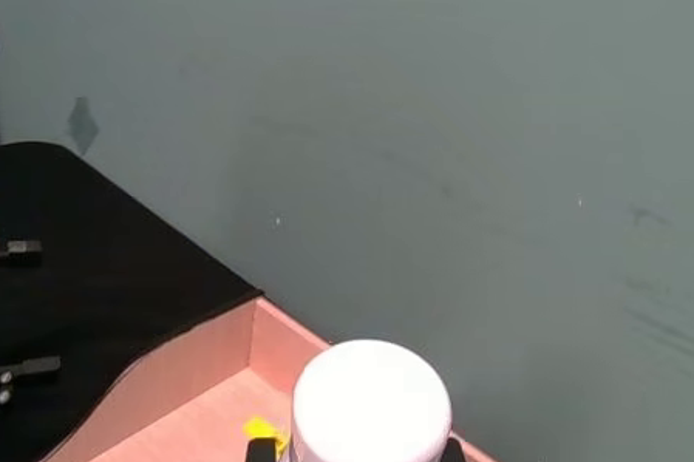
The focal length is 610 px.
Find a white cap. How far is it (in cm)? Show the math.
Location: (371, 416)
Opposite edges: (293, 427), (445, 439)
Apparent size = √((445 - 293)² + (439 - 427)²) = 152 px
Real size ≈ 3.2 cm
Distance from the camera = focal length × real size / apparent size = 610 × 3.2 / 152 = 12.8 cm
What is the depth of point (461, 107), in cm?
39.2
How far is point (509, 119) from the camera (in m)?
0.373
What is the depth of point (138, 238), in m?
0.635
